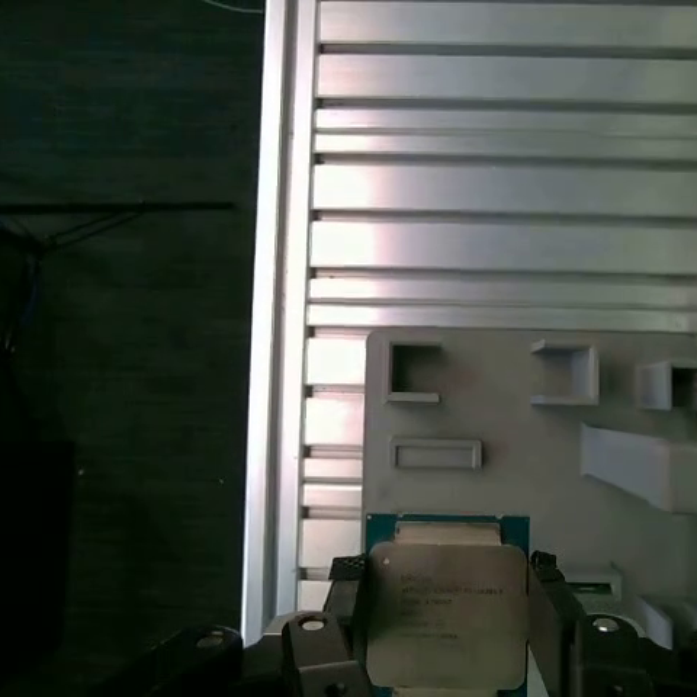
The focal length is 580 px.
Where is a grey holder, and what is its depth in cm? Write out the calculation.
Location: (680, 478)
Edge pixels: (650, 503), (659, 439)
Size in the image = sqrt((659 - 650)**2 + (503 - 439)**2) = 65 px
Physical size ~ 2.8 cm
Distance = focal length * physical size / size in the image = 580 * 2.8 / 65 = 25.0 cm
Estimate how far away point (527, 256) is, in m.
0.389
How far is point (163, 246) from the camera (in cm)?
125.4
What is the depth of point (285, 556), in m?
0.377
